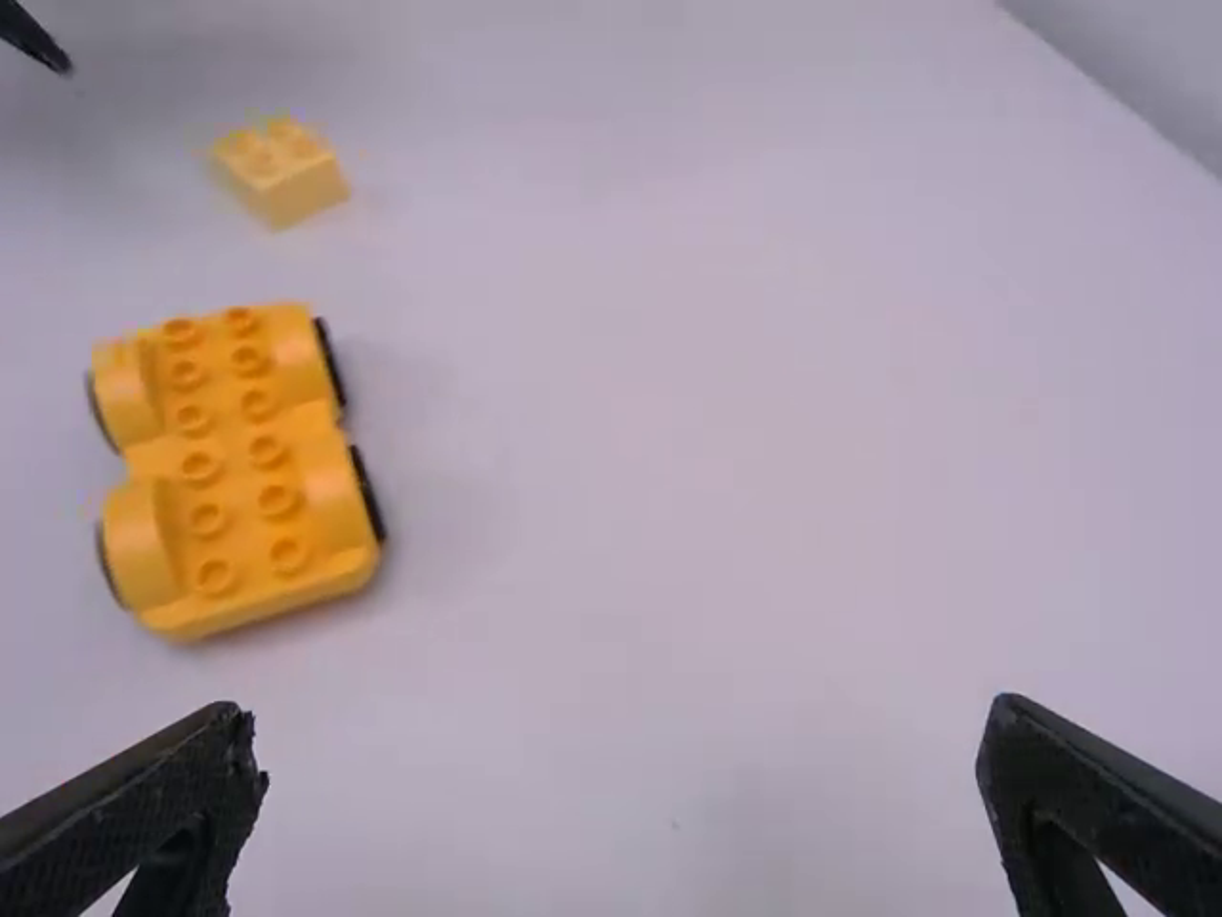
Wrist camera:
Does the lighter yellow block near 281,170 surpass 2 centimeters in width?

Yes.

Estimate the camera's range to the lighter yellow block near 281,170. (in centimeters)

25.6

